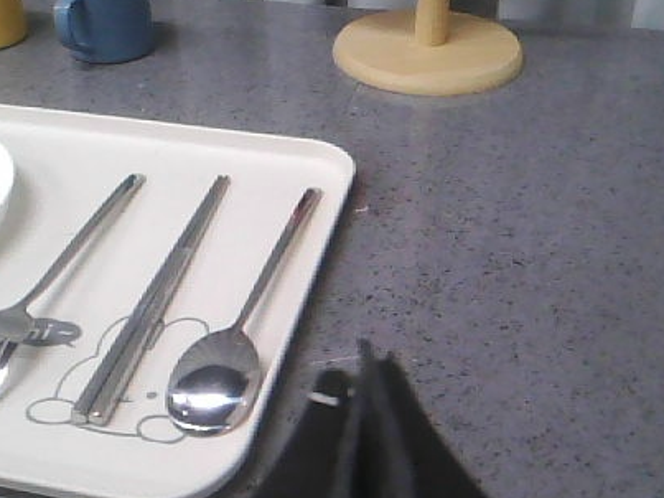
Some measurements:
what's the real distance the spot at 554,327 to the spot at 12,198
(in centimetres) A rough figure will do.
30 centimetres
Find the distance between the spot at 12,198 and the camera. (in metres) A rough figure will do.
0.46 metres
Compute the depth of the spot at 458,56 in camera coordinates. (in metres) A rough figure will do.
0.60 metres
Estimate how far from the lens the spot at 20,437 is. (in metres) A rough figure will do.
0.33 metres
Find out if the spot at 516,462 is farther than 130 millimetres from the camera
yes
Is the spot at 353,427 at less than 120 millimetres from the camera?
yes
